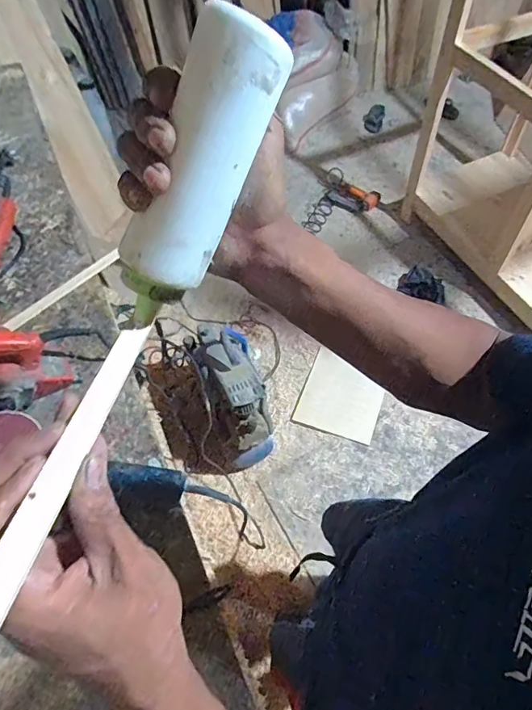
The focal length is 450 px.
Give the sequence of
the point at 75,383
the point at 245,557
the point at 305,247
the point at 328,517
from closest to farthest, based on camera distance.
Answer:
the point at 305,247 < the point at 75,383 < the point at 328,517 < the point at 245,557

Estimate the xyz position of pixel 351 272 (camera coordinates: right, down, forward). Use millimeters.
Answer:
(68, -62, 349)

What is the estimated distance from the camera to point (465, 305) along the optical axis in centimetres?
183.1

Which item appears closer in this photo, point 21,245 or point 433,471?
point 21,245

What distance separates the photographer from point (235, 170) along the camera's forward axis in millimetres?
269

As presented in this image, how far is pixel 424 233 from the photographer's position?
2.049 m

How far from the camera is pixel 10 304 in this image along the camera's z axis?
0.918 metres

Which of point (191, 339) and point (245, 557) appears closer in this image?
point (245, 557)

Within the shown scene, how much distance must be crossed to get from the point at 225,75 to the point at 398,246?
1992 millimetres

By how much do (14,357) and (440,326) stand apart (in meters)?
0.654

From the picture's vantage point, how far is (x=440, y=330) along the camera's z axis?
14.28 inches

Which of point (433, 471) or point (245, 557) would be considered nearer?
point (245, 557)

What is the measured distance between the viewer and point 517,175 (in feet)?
6.740

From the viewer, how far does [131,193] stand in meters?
0.280

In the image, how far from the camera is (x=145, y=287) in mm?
298

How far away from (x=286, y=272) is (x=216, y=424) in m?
1.070

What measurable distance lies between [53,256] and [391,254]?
60.12 inches

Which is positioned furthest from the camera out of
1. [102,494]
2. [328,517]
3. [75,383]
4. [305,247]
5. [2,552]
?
[328,517]

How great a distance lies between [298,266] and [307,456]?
1.296m

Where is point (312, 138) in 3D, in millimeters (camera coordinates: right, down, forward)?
(272, -1191, 2576)

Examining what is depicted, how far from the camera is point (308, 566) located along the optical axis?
135.5 cm

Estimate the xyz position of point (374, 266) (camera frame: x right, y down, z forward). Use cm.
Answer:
(50.3, -39.2, 203.9)

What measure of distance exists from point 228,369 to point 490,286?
130.8 cm
